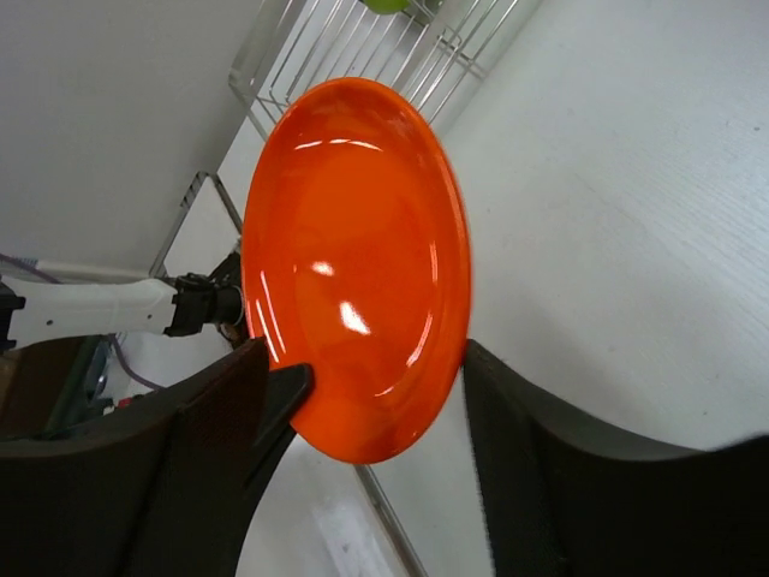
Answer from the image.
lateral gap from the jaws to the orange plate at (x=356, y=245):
left: 0.6 centimeters
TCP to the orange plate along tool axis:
6.0 centimeters
